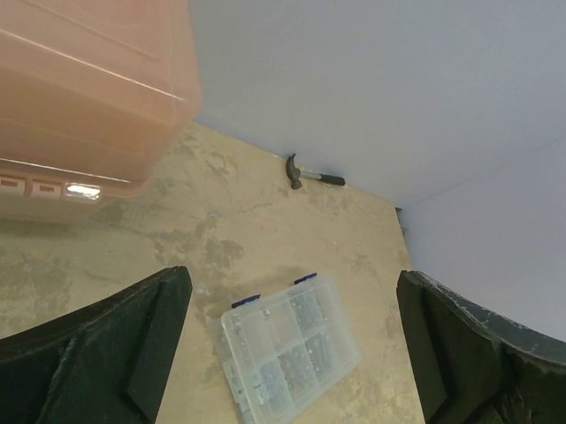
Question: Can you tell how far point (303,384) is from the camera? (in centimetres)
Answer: Depth: 44.4 cm.

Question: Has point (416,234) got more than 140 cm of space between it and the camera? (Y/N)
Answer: N.

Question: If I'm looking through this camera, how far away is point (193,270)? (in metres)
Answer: Estimated at 0.447 m.

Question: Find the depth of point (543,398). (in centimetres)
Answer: 5.4 cm, roughly.

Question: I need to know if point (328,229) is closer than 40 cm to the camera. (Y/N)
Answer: N.

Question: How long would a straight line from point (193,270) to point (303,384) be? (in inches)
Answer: My estimate is 7.3 in.

